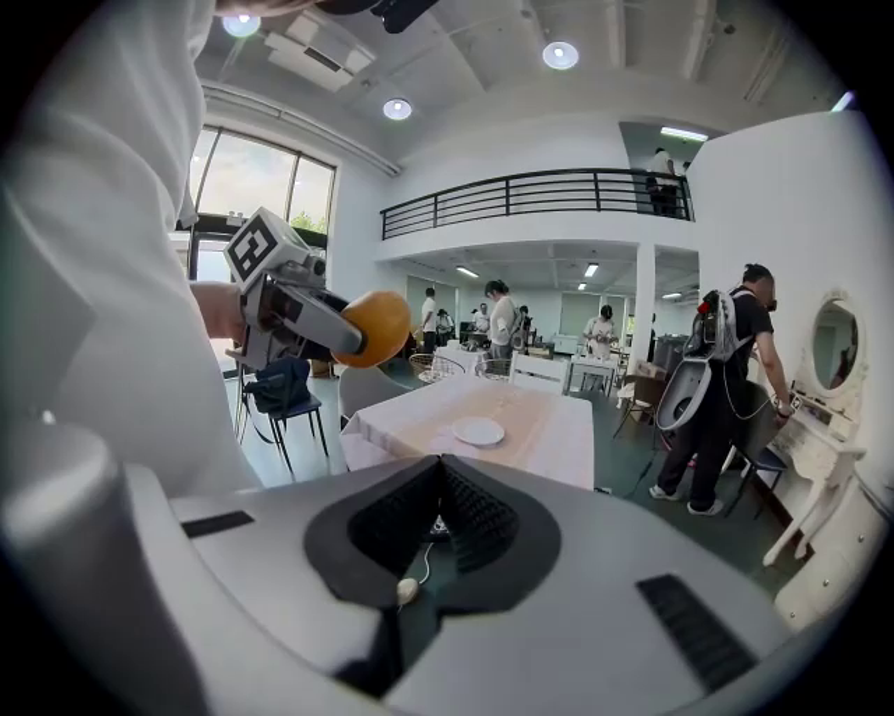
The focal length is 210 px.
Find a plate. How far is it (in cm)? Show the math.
Pixel: (478, 434)
Edges: (451, 432), (504, 432)
Span in the image = 504 − 451 = 53 px
Real span ≈ 15.7 cm
Depth = focal length × real span ÷ span in the image = 210 × 15.7 ÷ 53 = 62.2 cm
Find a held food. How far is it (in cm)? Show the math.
Pixel: (369, 327)
Edges: (372, 291), (372, 365)
Span in the image = 365 − 291 = 74 px
Real span ≈ 7.3 cm
Depth = focal length × real span ÷ span in the image = 210 × 7.3 ÷ 74 = 20.7 cm
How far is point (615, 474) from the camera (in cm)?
130.2
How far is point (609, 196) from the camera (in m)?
2.39
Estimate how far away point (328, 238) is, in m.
3.99
